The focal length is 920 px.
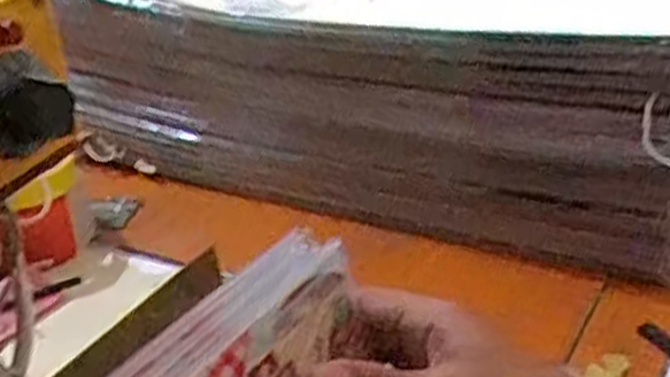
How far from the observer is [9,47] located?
1.284 ft

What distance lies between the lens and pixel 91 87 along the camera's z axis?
838mm

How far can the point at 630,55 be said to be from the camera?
55.6cm

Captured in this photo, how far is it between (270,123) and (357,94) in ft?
0.338

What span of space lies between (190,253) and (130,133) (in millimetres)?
145

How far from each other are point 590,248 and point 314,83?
230 millimetres

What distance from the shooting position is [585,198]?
606mm

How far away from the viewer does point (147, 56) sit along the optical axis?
0.795 m

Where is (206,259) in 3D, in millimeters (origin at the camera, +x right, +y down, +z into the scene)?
(-79, 43, 559)

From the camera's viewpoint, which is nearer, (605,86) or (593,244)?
(605,86)

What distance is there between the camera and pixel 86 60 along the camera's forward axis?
830mm

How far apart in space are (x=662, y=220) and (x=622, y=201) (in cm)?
4.0

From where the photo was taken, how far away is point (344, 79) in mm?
674

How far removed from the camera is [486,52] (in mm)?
591

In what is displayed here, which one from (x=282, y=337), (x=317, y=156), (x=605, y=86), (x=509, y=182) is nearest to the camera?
(x=282, y=337)

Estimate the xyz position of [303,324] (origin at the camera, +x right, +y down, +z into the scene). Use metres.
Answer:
(-0.015, 0.067, 0.453)

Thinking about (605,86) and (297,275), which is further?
(605,86)

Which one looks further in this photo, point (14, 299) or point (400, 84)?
point (400, 84)

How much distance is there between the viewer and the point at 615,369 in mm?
567

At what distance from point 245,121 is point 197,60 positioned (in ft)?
0.214

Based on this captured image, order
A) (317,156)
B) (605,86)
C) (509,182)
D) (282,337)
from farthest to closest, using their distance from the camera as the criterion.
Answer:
(317,156) → (509,182) → (605,86) → (282,337)

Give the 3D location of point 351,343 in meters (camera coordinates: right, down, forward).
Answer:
(0.008, 0.082, 0.488)

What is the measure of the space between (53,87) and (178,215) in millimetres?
383
